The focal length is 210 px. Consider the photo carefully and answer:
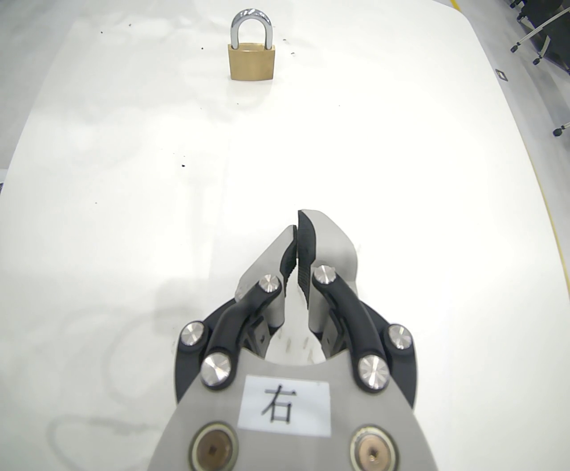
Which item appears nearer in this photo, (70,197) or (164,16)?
(70,197)

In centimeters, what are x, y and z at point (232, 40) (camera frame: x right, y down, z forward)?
(-4.9, -16.5, 18.7)

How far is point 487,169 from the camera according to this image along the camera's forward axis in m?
0.246

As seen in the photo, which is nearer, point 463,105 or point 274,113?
point 274,113

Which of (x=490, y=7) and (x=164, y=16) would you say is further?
(x=490, y=7)

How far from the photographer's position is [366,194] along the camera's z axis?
0.205m

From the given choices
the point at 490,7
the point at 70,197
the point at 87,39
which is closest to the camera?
the point at 70,197

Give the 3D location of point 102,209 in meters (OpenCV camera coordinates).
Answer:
(-0.149, -0.010, 0.165)

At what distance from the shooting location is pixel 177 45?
22.6 cm

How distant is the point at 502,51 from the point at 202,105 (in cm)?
314.0

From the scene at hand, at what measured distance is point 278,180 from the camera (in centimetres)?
19.5

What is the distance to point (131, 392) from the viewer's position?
0.132m

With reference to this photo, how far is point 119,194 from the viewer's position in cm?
17.0

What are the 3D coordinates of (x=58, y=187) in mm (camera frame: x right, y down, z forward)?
(-192, -28, 164)

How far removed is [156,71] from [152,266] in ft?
0.658

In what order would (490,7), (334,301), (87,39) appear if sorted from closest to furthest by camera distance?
(334,301) → (87,39) → (490,7)

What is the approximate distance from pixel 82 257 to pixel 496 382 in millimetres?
370

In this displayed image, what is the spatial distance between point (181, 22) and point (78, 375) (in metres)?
0.361

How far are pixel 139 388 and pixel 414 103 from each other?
387 millimetres

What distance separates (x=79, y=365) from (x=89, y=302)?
1.71 inches

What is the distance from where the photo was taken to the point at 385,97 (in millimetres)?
250

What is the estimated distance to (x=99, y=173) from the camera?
0.567 ft

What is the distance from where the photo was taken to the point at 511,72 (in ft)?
5.701
